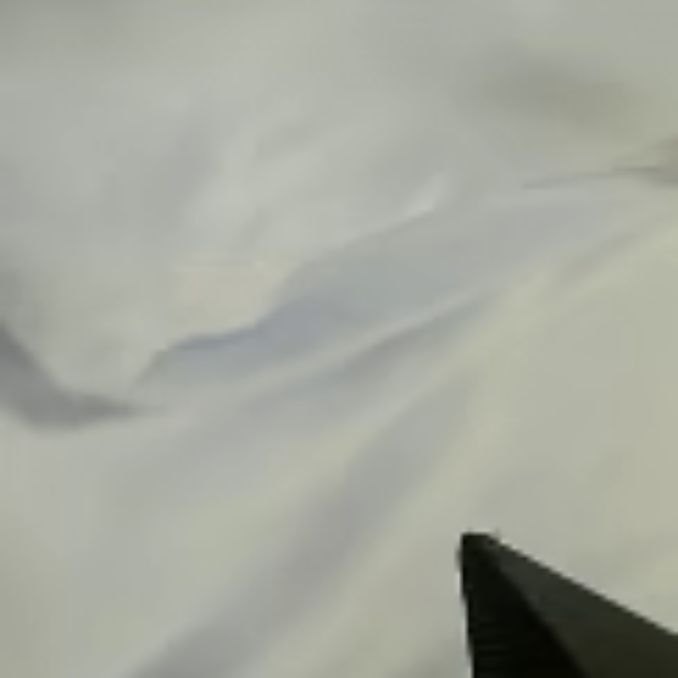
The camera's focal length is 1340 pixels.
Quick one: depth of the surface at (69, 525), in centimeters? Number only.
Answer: 23.8
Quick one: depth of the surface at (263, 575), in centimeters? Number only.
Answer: 27.5
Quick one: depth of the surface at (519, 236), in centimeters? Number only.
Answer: 26.0
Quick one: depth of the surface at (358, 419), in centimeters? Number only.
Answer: 26.3
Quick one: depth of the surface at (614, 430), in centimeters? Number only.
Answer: 31.1
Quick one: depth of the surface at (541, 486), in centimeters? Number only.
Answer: 30.9
